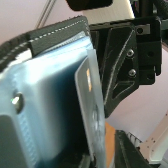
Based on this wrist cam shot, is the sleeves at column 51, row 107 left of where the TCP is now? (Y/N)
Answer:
Y
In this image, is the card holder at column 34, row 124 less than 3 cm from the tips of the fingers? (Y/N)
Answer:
N
